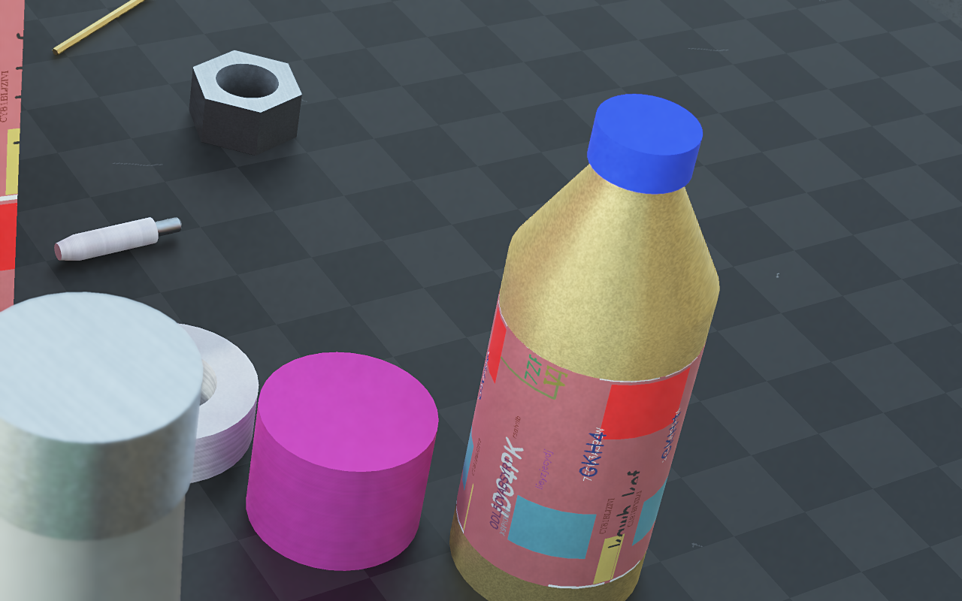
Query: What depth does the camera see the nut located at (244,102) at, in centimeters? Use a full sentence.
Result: From the viewpoint of this photo, the nut located at (244,102) is 84.8 cm away.
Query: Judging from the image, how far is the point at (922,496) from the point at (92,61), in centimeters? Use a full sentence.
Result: A straight line from the point at (922,496) to the point at (92,61) would be 37.4 cm long.
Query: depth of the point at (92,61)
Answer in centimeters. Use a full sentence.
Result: Along the camera's viewing axis, the point at (92,61) is 89.2 cm out.
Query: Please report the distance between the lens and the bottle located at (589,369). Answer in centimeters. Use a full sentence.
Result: The camera sees the bottle located at (589,369) at a depth of 62.2 cm.
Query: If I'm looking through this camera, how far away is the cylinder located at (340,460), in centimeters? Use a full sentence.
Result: Along the camera's viewing axis, the cylinder located at (340,460) is 66.4 cm out.
